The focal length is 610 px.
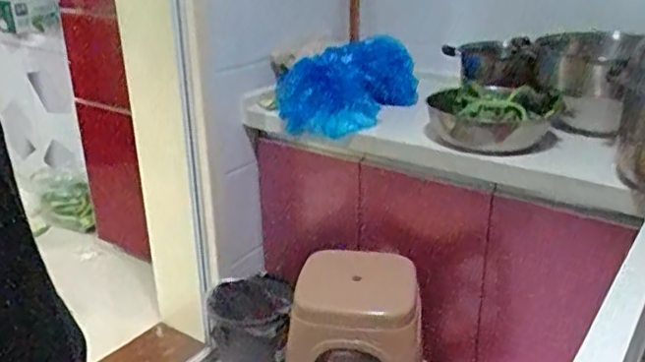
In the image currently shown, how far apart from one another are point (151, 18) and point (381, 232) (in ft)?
2.637

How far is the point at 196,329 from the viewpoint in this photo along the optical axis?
196.1cm

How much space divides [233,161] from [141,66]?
35.3 cm

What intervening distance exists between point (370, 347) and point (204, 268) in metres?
0.594

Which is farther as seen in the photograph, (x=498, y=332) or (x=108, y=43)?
(x=108, y=43)

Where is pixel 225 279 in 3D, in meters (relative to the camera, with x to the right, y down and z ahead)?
(-0.274, 0.280, 1.722)

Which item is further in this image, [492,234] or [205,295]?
[205,295]

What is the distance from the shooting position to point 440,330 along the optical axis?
5.642ft

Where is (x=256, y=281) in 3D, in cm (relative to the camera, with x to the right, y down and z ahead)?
(-18.9, 28.6, 172.6)

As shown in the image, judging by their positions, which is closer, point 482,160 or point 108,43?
point 482,160

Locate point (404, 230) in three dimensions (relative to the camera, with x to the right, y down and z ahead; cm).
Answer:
(22.0, 13.3, 162.8)

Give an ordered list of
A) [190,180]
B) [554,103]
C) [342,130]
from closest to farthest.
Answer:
1. [554,103]
2. [342,130]
3. [190,180]

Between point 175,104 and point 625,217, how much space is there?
1102mm

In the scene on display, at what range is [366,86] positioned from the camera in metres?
1.576

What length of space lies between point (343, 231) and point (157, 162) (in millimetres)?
567

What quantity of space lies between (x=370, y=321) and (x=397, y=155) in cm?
39.1

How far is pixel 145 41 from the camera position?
157.5 centimetres

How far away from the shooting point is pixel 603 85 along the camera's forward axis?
1.216 m

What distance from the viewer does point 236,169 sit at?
67.41 inches

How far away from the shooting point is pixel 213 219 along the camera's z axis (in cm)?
170.7

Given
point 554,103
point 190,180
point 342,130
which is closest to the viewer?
point 554,103

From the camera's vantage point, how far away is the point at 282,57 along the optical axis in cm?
167.0

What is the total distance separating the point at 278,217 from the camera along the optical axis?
1.749m
